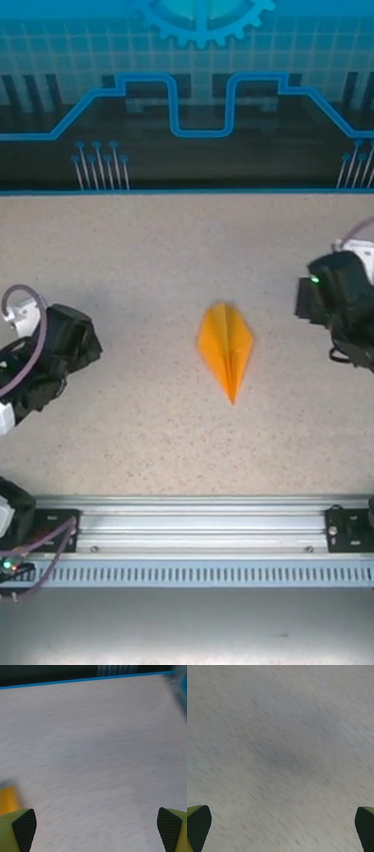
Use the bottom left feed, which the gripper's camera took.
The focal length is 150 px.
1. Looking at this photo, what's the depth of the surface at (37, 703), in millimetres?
447 millimetres
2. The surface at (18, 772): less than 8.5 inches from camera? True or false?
false
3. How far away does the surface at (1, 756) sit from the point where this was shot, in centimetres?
36.7 centimetres
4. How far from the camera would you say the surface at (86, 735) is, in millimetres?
399 millimetres
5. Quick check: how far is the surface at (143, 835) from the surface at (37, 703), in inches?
17.1 inches
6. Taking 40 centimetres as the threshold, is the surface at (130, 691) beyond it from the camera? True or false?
true
